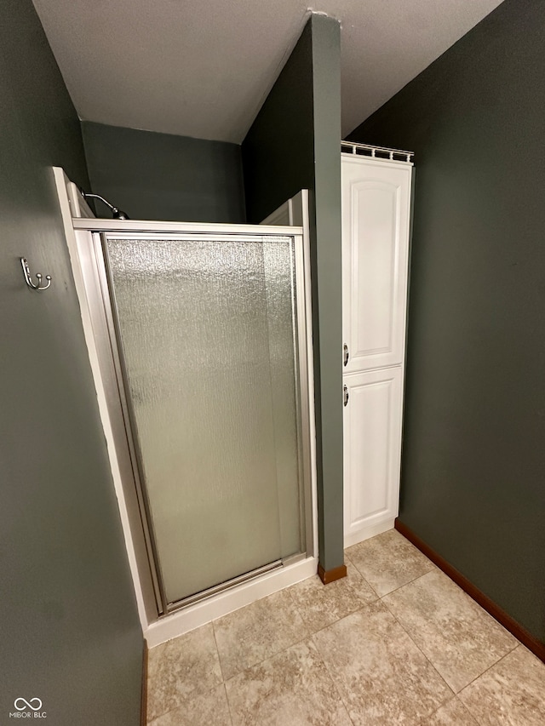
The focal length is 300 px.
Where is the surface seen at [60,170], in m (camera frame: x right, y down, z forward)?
(-0.71, -0.65, 0.99)

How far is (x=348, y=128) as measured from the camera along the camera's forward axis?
6.24 feet

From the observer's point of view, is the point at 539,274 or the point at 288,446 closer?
the point at 539,274

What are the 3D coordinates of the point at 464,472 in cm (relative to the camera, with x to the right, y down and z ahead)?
(93, 53, 144)

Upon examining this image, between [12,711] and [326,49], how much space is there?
1.94m

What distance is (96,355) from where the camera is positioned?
3.60 feet

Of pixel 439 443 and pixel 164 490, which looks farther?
pixel 439 443

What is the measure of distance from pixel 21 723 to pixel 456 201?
198 centimetres

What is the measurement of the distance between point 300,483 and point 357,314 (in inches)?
36.5

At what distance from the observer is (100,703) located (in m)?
0.75

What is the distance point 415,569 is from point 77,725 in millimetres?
1605

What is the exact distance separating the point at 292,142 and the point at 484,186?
836mm

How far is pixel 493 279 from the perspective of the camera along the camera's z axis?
1.22 m

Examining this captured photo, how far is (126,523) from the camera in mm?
1247

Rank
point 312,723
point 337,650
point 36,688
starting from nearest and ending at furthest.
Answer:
point 36,688, point 312,723, point 337,650

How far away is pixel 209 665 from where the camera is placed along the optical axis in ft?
4.09

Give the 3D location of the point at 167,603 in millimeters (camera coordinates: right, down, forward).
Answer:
(-487, 1116, 1369)

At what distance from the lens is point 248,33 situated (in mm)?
1138

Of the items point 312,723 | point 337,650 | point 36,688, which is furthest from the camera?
point 337,650

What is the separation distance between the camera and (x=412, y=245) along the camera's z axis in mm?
1574

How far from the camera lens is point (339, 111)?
118 cm

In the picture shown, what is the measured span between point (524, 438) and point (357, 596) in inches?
43.4
